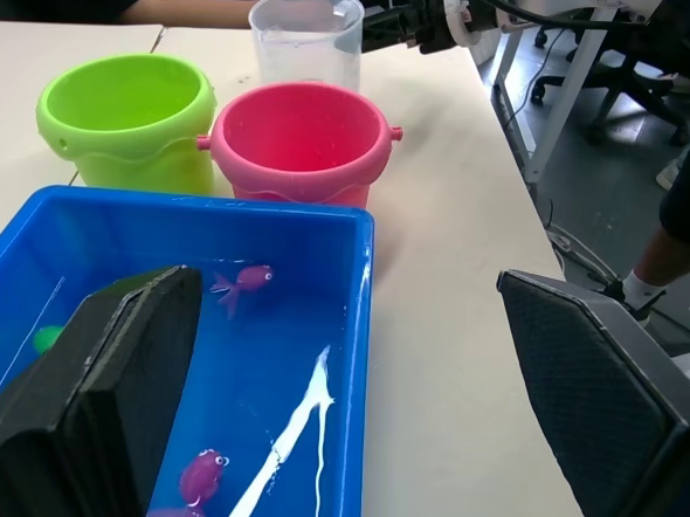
(1) What's the camera's distance to point (187, 298)? In inches, please. No need to be exact. Tell me briefly.
Solution: The z-distance from the camera to point (187, 298) is 3 inches.
(2) Guess how far point (375, 129) is from the lens. In inches, please. No need to be exact. Tell me briefly.
Solution: The distance between the lens and point (375, 129) is 12 inches.
(3) Give me the depth of point (490, 14). In inches, please. No need to be exact. Tell me briefly.
Solution: Point (490, 14) has a depth from the camera of 15 inches.
(4) Who's farther from the camera here, point (198, 470) or point (526, 222)? Tell me briefly.
Solution: Comparing point (198, 470) with point (526, 222), the object at greater depth is point (526, 222).
(5) What is the depth value of point (207, 475)? In inches, please. No need to be exact. Tell me briefly.
Solution: From where the picture was taken, point (207, 475) is about 9 inches away.
(6) distance from point (630, 500) to point (207, 475)? In inches, please. No need to be exact. Tell me briefly.
Solution: distance from point (630, 500) to point (207, 475) is roughly 8 inches
